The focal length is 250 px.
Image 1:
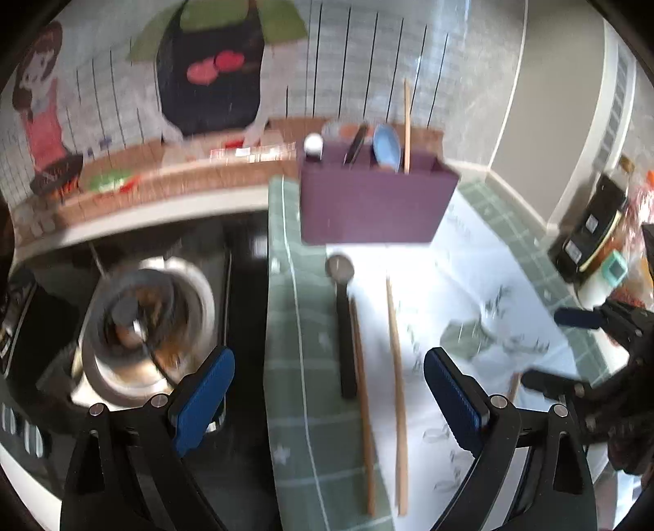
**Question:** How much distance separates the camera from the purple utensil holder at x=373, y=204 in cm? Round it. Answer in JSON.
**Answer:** {"estimate_cm": 26}

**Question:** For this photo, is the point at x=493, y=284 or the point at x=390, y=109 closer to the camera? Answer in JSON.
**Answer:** {"estimate": "point at x=493, y=284"}

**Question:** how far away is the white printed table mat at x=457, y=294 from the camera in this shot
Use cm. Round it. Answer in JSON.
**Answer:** {"estimate_cm": 27}

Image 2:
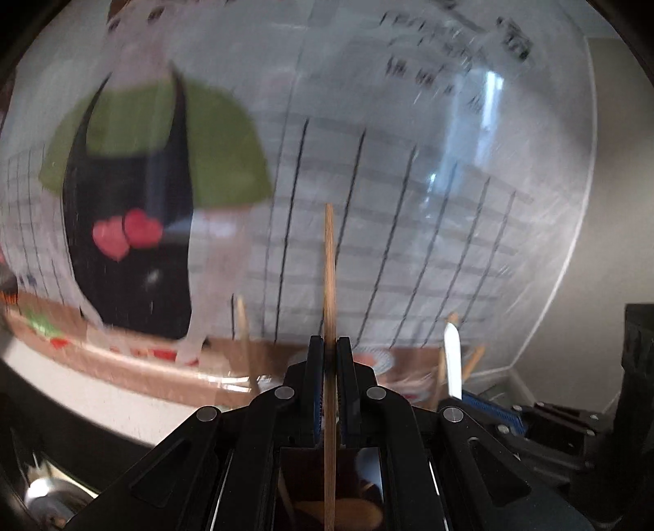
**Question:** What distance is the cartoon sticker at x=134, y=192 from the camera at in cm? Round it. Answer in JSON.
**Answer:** {"estimate_cm": 15}

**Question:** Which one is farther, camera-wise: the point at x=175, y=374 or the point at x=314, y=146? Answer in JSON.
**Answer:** {"estimate": "point at x=175, y=374"}

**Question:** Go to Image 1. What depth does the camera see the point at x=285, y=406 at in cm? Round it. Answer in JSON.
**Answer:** {"estimate_cm": 17}

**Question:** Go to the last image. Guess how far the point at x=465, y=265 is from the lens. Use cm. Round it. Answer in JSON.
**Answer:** {"estimate_cm": 22}

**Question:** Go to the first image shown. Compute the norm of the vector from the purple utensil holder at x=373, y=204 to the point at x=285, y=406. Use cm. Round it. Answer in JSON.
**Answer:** {"estimate_cm": 22}

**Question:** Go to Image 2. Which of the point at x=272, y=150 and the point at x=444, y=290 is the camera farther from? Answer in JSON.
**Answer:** {"estimate": "point at x=444, y=290"}

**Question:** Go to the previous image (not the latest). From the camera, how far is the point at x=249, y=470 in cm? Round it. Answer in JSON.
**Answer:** {"estimate_cm": 14}

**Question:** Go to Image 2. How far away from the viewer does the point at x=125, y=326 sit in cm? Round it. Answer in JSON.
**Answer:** {"estimate_cm": 20}

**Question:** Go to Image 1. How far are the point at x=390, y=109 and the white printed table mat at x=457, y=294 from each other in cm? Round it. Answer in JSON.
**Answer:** {"estimate_cm": 31}

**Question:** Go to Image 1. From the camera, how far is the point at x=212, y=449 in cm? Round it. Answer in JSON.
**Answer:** {"estimate_cm": 15}

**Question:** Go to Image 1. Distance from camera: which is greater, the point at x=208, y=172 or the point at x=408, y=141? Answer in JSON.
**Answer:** {"estimate": "point at x=208, y=172"}

